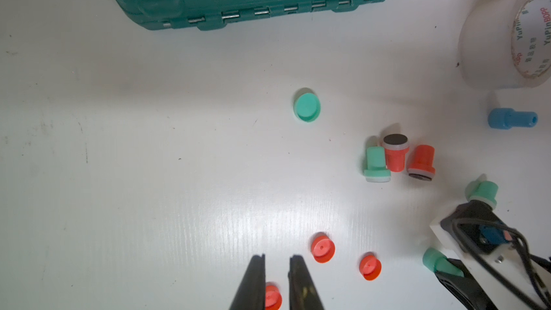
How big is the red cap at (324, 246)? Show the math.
Real size ≈ 2.6 cm
Edges: (314, 257), (331, 240)
Size in pixels = √((331 − 314)² + (257 − 240)²) = 24 px
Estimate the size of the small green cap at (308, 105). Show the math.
Real size ≈ 2.7 cm
Edges: (298, 117), (317, 97)
Size in pixels = √((317 − 298)² + (117 − 97)²) = 28 px
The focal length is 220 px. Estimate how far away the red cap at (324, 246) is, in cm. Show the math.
Depth = focal length × real size ÷ size in pixels = 220 × 2.6 ÷ 24 = 23.8 cm
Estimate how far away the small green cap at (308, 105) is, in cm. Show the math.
Depth = focal length × real size ÷ size in pixels = 220 × 2.7 ÷ 28 = 21.2 cm
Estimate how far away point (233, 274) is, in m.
0.223
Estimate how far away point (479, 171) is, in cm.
29.8
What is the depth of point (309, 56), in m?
0.214
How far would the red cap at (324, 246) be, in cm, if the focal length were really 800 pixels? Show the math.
Depth = focal length × real size ÷ size in pixels = 800 × 2.6 ÷ 24 = 86.7 cm
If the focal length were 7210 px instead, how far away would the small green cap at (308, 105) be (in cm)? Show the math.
Depth = focal length × real size ÷ size in pixels = 7210 × 2.7 ÷ 28 = 695.2 cm
